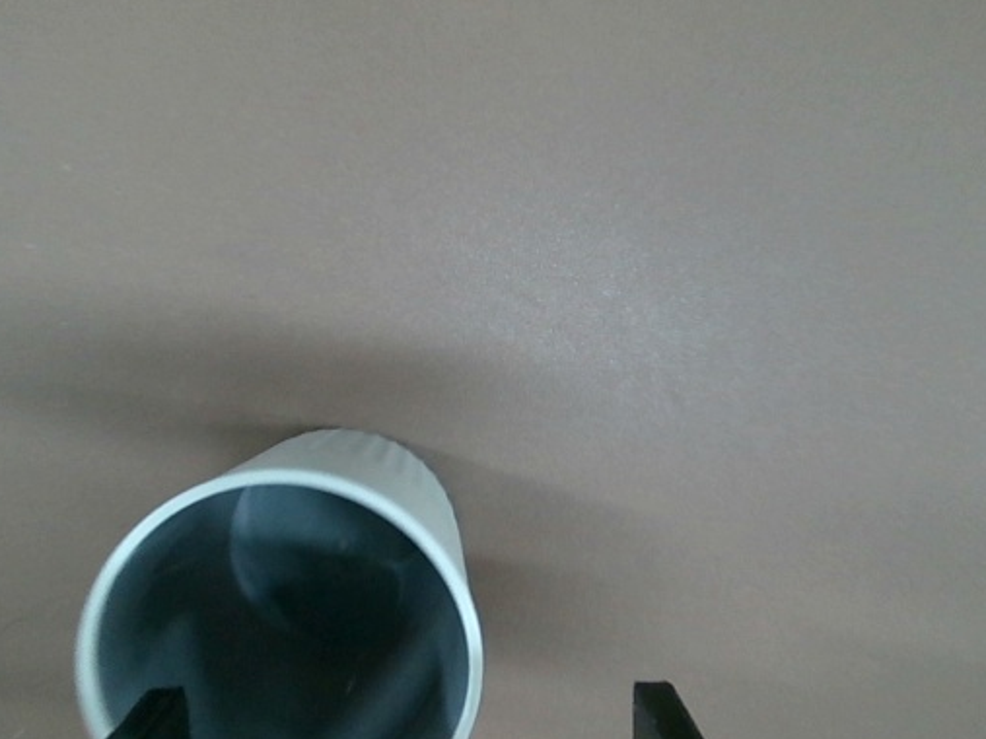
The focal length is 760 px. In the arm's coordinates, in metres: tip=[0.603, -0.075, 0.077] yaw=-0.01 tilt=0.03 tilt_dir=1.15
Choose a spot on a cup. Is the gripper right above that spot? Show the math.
Cup: at (294, 592)
Spot straight below the gripper: (422, 597)
Offset right in the picture ≈ -0.041 m
Offset up in the picture ≈ 0.001 m
Picture right, in the arm's axes = (cos(yaw), sin(yaw)) = (cos(-0.01), sin(-0.01)) = (1.000, -0.010)
Picture up, in the arm's axes = (-sin(yaw), cos(yaw)) = (0.010, 1.000)
Move = offset right · picture right + offset up · picture up = -0.041 · (1.000, -0.010) + 0.001 · (0.010, 1.000) = (-0.041, 0.001) m
New position = tip + move = (0.603, -0.075) + (-0.041, 0.001) = (0.562, -0.074) m
Distance to move = √((-0.041)² + 0.001²) = 0.041 m
Lined up (within 0.02 m)? 0.041 ≥ 0.02, so no
